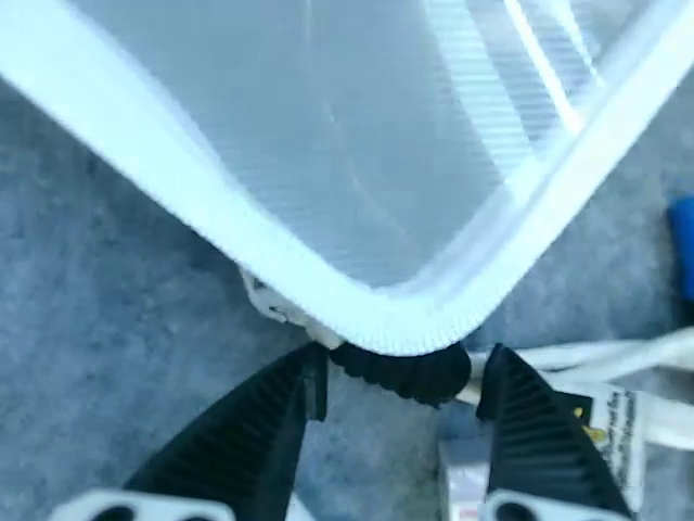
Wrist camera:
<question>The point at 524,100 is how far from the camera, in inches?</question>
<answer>4.7in</answer>
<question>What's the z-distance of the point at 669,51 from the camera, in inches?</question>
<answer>4.7in</answer>
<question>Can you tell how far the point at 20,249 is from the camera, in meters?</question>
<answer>0.120m</answer>
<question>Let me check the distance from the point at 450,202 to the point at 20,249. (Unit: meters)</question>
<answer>0.107m</answer>
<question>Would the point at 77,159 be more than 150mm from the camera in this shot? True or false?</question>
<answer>false</answer>
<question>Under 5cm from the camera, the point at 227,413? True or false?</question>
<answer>false</answer>
